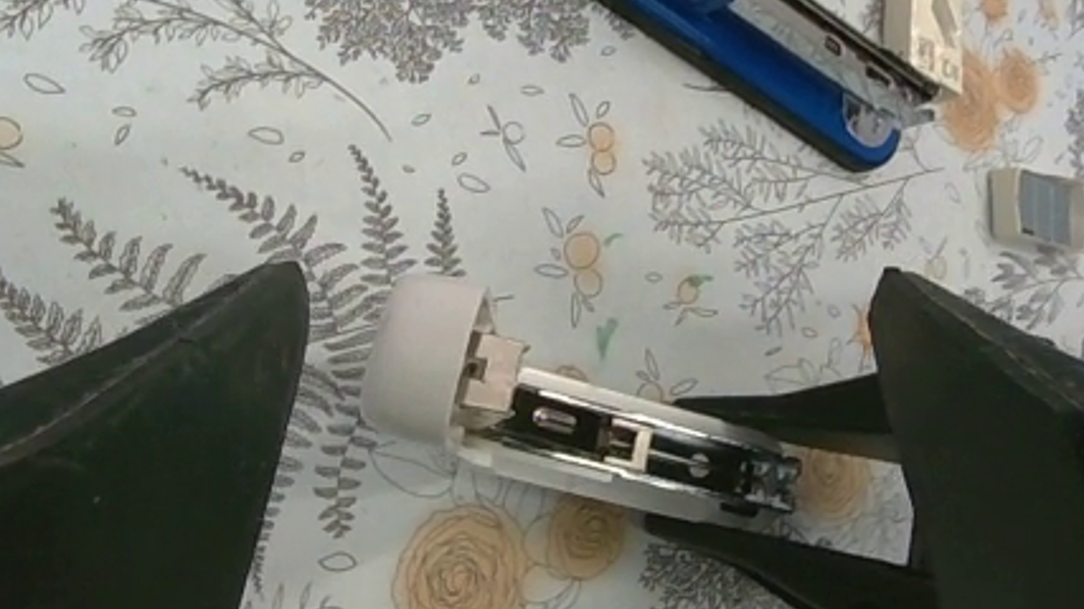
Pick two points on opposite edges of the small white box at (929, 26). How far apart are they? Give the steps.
Physical size ≈ 3.2 cm
Endpoints: (882, 26), (960, 26)
Apparent size = 960 - 882 = 78 px
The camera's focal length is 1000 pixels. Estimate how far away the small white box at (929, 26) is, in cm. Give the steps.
Distance = focal length · physical size / apparent size = 1000 · 3.2 / 78 = 41.0 cm
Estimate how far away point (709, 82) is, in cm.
34.3
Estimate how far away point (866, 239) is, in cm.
37.8
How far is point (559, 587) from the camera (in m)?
0.28
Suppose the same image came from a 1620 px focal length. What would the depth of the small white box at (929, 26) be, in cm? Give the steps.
Distance = focal length · physical size / apparent size = 1620 · 3.2 / 78 = 66.5 cm
